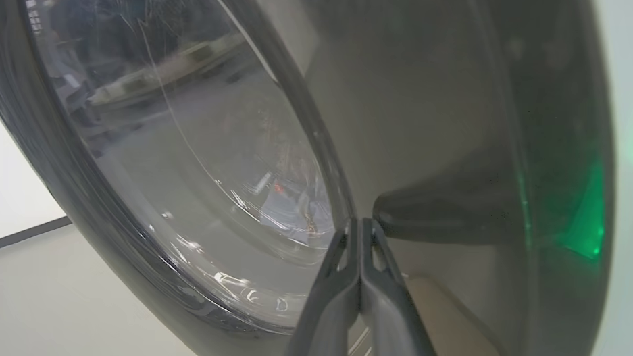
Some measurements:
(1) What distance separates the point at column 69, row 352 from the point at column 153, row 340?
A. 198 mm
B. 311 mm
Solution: A
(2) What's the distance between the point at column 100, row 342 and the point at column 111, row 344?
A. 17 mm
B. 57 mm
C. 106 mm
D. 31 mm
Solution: D
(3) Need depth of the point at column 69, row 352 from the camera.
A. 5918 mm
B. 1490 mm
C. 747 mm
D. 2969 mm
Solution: C
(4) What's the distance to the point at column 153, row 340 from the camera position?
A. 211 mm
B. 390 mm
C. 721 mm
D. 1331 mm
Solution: C
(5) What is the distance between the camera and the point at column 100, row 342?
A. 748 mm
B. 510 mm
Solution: A
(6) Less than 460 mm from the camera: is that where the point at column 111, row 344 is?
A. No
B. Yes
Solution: A
